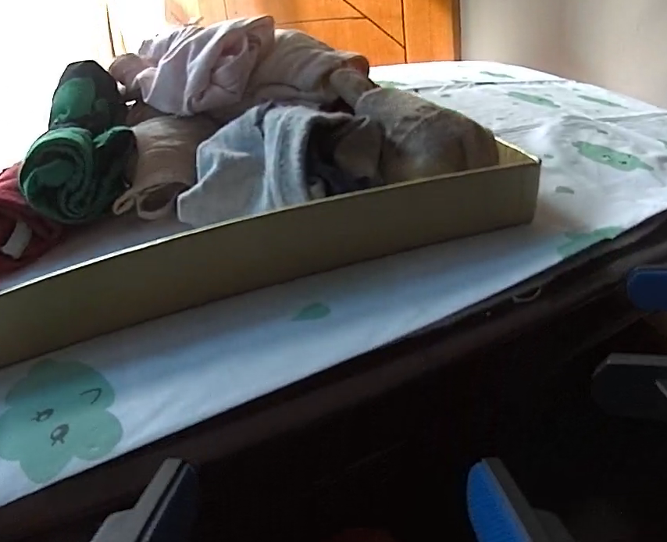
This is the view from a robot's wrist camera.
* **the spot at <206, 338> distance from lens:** 16 centimeters
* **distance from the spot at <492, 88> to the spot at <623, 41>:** 48 centimeters
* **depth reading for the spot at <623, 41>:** 75 centimeters
